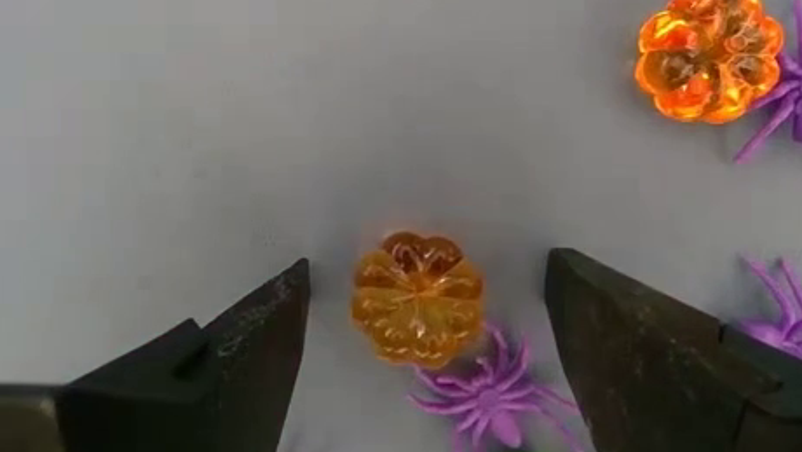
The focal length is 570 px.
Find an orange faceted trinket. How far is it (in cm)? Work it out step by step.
Location: (417, 281)
Endpoints: (353, 300), (482, 300)
Size in the image = 482 - 353 = 129 px
Real size ~ 2.2 cm
Depth = focal length * real size / size in the image = 570 * 2.2 / 129 = 9.7 cm
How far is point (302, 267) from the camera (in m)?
0.097
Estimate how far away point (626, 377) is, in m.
0.078
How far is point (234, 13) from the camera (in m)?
0.102
